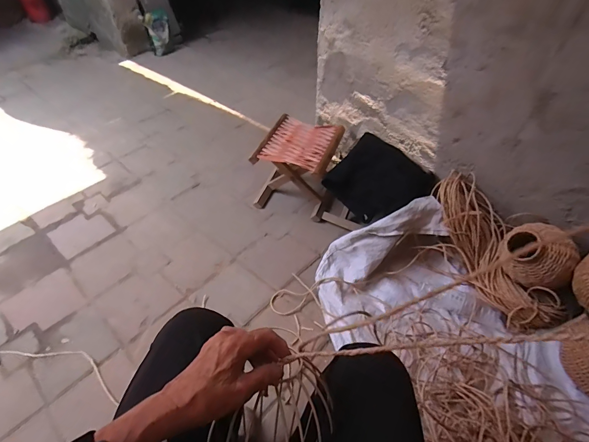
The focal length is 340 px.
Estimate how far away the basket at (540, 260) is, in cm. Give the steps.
Edges: (500, 250), (578, 250)
Actual size ≈ 21.7 cm
Size in pixels = 578 - 500 = 78 px
Depth = focal length × actual size / size in pixels = 340 × 21.7 / 78 = 94.6 cm
